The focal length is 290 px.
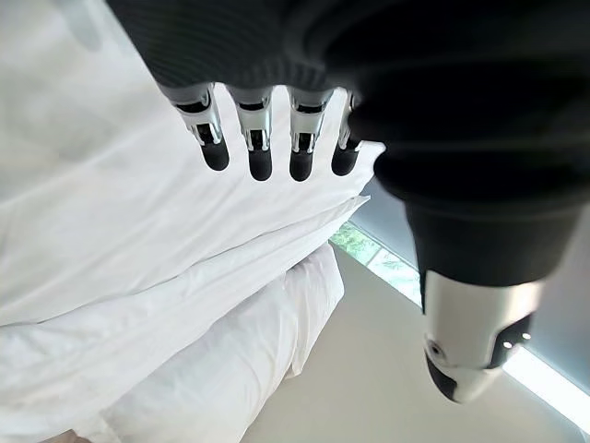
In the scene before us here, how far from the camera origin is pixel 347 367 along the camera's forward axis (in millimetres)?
1000

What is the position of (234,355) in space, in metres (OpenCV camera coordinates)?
(-0.158, 0.279, 0.687)

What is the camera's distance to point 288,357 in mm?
840

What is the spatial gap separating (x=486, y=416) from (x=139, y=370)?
1.23 m

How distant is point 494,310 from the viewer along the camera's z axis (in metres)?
0.07

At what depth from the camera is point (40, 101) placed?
0.17 meters

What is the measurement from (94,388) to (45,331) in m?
0.15

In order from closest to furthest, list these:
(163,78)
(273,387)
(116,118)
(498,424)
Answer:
(163,78) → (116,118) → (273,387) → (498,424)

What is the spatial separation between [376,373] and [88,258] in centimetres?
100.7

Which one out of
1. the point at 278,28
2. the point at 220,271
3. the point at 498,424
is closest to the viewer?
the point at 278,28

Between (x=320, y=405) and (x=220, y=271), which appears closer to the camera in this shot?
(x=220, y=271)

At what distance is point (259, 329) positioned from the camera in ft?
2.52

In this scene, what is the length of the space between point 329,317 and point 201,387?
60.0 cm

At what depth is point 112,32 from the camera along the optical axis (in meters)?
0.17

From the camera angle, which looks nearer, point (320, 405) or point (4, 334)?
point (4, 334)

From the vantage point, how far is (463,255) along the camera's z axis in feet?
0.20

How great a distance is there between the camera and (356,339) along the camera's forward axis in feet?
3.58

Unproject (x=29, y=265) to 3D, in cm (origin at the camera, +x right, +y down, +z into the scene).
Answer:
(-21.3, 2.1, 22.6)

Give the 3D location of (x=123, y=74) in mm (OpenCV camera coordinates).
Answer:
(-117, -109, 192)

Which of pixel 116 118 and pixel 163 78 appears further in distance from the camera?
pixel 116 118

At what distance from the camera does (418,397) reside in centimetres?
103.2

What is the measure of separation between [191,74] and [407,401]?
1180 millimetres

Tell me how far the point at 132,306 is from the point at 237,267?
0.21m
